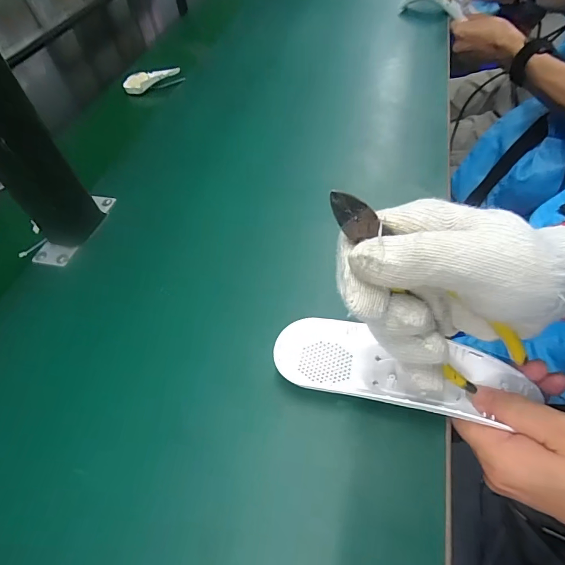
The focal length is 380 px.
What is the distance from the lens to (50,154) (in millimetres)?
332

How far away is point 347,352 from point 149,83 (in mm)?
554

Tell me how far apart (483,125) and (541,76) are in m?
0.18

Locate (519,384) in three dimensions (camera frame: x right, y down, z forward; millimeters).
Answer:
(161, 70, 260)

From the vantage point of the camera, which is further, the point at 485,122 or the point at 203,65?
the point at 485,122

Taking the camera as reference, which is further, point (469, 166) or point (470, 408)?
point (469, 166)

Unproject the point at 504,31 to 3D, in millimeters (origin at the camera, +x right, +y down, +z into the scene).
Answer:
(351, -396, 603)

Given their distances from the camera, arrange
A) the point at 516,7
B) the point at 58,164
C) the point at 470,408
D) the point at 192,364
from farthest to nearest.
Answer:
the point at 516,7 → the point at 192,364 → the point at 58,164 → the point at 470,408

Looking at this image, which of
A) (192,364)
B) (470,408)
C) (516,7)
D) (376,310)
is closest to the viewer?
(376,310)

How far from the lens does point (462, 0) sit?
65.0cm

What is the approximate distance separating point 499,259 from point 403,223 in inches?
2.00

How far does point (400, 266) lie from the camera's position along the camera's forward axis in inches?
7.52

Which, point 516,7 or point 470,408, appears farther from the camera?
point 516,7

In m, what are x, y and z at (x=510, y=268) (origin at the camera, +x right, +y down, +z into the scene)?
(0.108, -0.007, 0.181)

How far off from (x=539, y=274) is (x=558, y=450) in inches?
4.11

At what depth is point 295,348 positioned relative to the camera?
277 millimetres

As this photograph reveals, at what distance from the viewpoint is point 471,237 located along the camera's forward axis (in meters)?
0.19

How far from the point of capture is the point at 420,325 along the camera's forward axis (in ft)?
0.66

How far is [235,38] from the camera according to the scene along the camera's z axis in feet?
2.49

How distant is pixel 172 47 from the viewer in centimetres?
65.5

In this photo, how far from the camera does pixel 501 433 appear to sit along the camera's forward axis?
0.23 meters

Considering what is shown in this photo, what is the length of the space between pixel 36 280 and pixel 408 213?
449mm

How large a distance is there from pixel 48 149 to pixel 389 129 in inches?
27.30
